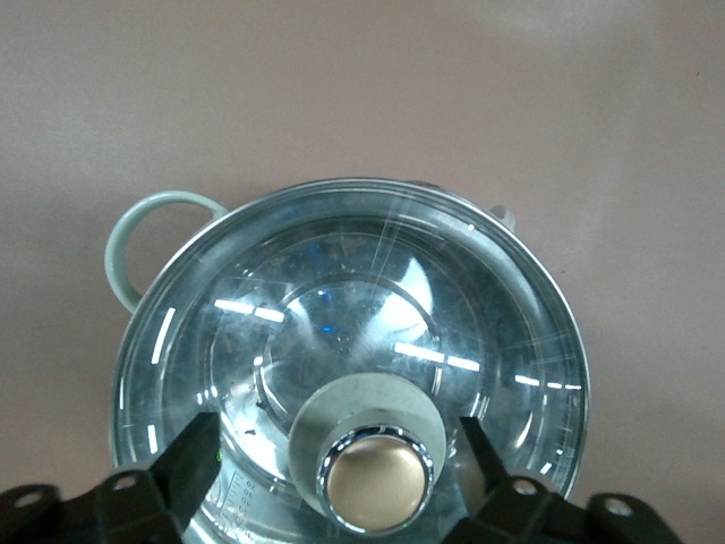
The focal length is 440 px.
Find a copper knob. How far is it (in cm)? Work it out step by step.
Position in the image: (376, 481)
Edges: (326, 484), (426, 484)
Size in the image = 426 − 326 = 100 px
Real size ≈ 3.7 cm
Distance from the camera = focal length × real size / size in the image = 440 × 3.7 / 100 = 16.3 cm
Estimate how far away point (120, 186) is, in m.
0.328
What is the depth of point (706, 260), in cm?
38.3
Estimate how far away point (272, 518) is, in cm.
26.9
